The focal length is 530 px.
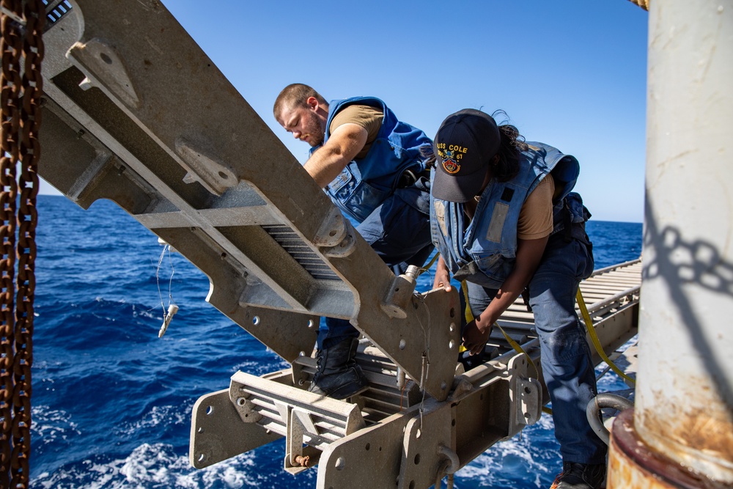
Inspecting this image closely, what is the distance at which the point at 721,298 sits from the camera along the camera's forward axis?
1.07 metres

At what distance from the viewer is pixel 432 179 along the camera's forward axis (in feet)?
10.1

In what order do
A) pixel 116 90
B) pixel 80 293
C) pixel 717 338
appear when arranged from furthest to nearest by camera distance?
pixel 80 293 > pixel 116 90 > pixel 717 338

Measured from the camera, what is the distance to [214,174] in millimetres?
2004

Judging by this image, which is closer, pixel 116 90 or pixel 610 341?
pixel 116 90

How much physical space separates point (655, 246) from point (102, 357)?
10393 mm

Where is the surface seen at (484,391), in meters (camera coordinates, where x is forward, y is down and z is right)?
(3.49, 0.97, 0.78)

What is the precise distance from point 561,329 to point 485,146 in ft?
3.71

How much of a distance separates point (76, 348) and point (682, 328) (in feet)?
36.1

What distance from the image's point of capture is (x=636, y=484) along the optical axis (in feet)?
3.80

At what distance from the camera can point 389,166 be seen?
3475 mm

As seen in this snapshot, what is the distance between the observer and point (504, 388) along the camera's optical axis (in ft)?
11.6

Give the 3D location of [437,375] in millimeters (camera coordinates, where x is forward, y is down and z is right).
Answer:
(3080, 766, 413)

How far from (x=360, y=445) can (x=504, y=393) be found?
52.0 inches

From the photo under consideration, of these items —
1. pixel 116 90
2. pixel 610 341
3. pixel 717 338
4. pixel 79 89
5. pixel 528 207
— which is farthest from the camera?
pixel 610 341

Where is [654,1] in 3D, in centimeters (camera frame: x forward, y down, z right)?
(119, -55, 65)

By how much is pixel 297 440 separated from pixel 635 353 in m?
4.27

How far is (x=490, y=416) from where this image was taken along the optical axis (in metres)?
3.58

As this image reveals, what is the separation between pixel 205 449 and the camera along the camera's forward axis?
320 cm

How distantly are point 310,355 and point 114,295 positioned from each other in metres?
11.8

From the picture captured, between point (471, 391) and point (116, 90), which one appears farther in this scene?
point (471, 391)

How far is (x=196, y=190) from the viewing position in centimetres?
254

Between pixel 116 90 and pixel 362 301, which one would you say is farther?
pixel 362 301
